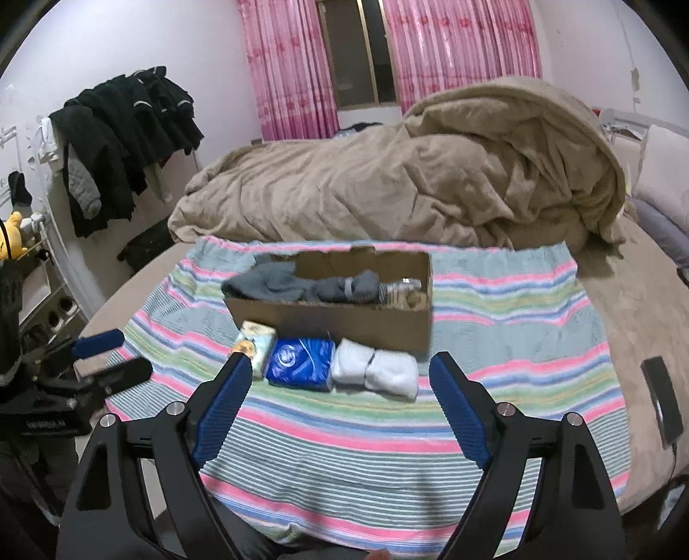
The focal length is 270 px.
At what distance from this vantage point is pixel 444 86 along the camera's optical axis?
1914mm

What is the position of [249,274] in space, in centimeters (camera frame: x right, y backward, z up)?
(-12.1, -33.8, 1.1)

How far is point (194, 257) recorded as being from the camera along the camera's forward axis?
51.9 centimetres

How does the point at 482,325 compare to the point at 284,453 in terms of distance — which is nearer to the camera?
the point at 284,453

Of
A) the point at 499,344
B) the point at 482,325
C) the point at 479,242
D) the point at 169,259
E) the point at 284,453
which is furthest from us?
the point at 169,259

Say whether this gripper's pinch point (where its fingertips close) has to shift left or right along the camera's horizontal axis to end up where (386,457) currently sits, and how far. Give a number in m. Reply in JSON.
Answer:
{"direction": "right", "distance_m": 0.040}

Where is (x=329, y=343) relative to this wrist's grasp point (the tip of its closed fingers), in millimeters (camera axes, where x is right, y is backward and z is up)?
(-14, -165, -32)

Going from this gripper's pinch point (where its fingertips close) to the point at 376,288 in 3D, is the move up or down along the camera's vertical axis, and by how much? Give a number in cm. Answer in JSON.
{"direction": "up", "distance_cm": 3.1}

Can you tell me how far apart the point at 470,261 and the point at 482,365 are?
0.205 metres

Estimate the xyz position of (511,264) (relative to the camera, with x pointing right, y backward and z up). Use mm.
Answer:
(283, -374, 30)

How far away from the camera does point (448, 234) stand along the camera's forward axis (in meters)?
0.453

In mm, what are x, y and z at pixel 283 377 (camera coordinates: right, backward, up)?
(-61, -269, -102)

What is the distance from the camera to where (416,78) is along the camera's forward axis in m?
1.936

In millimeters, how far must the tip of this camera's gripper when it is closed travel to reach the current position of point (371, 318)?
143

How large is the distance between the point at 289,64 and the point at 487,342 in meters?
3.101

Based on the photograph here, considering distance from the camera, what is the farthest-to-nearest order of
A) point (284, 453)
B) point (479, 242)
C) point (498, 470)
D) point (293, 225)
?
1. point (293, 225)
2. point (479, 242)
3. point (284, 453)
4. point (498, 470)

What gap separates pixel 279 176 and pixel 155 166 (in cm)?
131.1

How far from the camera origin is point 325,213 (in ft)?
1.738

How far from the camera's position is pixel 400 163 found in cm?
45.0

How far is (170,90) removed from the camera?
3.655 feet

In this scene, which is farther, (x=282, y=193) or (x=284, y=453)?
(x=282, y=193)

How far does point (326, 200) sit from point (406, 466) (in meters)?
0.485

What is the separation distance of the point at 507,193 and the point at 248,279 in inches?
18.00

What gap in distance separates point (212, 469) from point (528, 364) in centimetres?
35.4

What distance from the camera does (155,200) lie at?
153.6cm

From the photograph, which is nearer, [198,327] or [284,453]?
[284,453]

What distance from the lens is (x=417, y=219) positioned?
445 millimetres
